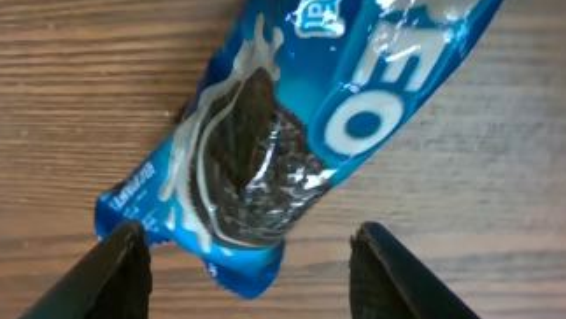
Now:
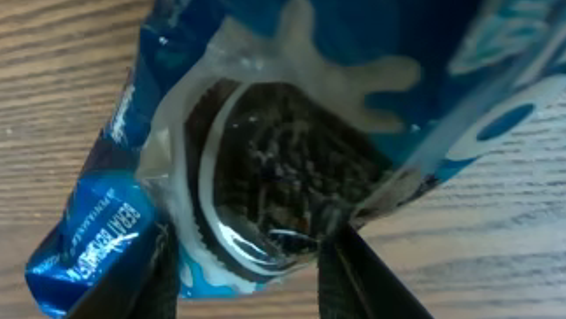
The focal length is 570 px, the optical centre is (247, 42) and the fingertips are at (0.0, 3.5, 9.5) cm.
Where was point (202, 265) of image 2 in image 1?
[183, 210]
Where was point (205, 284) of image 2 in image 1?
[181, 228]
